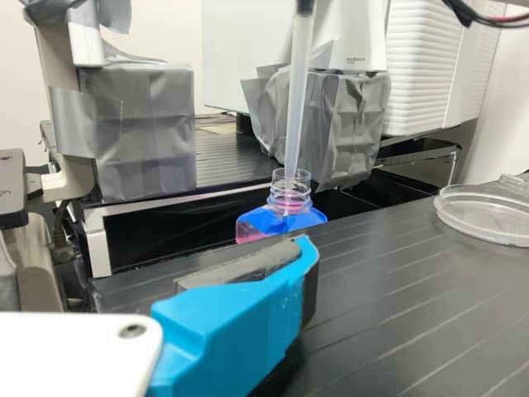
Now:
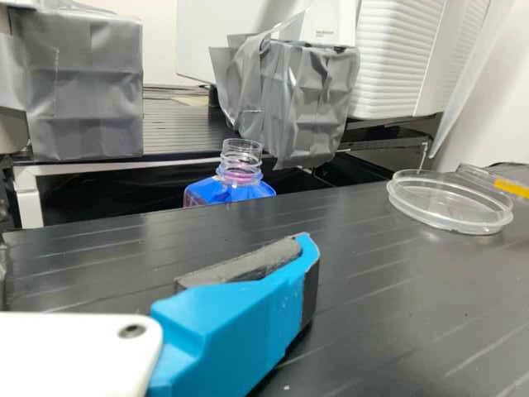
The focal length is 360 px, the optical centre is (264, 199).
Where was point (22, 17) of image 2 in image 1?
[90, 75]
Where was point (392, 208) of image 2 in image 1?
[443, 226]
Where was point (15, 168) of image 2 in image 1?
[85, 211]
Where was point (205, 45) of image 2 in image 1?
[234, 77]
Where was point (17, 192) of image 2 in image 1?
[87, 233]
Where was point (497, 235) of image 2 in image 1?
out of view
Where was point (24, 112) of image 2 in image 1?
[93, 159]
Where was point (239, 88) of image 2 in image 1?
[272, 115]
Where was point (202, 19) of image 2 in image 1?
[228, 52]
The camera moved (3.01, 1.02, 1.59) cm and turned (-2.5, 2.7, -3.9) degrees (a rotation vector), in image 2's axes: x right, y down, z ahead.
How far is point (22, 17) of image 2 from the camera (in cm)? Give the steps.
Same point in image 1: (90, 75)
Lens distortion: small
Corrected for the turn = (90, 75) rotated by (2.5, -2.7, 3.9) degrees = (75, 41)
Disparity in x = 75 - 22 = 53 px
Pixels from centre = 75 - 264 = -189 px
Depth = (focal length × move right - pixels from centre × move ahead) / disparity = (360 × 3.01 - (-189) × 1.59) / 53 = (1083.6 - (-300.51)) / 53 = 1384.11 / 53 = 26.1 cm
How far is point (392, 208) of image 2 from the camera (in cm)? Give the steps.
Same point in image 1: (443, 226)
Lens distortion: small
Corrected for the turn = (443, 226) rotated by (2.5, -2.7, 3.9) degrees = (420, 221)
Disparity in x = 420 - 392 = 28 px
Pixels from centre = 420 - 264 = 156 px
Depth = (focal length × move right - pixels from centre × move ahead) / disparity = (360 × 3.01 - 156 × 1.59) / 28 = (1083.6 - 248.04) / 28 = 835.56 / 28 = 29.8 cm
